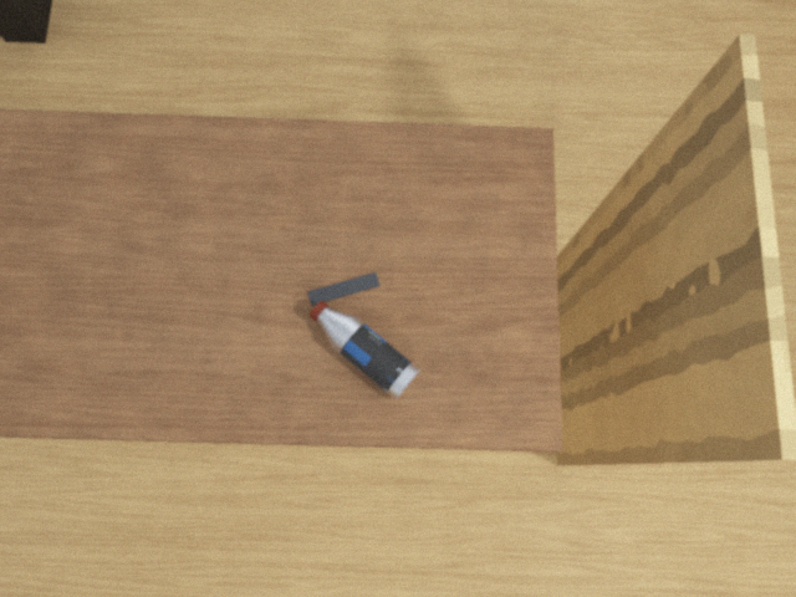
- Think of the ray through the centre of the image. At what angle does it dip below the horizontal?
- About 76 deg
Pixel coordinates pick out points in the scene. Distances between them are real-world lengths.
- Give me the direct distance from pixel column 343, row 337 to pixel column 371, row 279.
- About 5 in
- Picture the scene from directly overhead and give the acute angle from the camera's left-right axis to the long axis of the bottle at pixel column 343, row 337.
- About 39 deg
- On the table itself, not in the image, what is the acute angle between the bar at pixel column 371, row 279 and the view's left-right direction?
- About 17 deg
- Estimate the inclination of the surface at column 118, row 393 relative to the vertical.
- About 90 deg
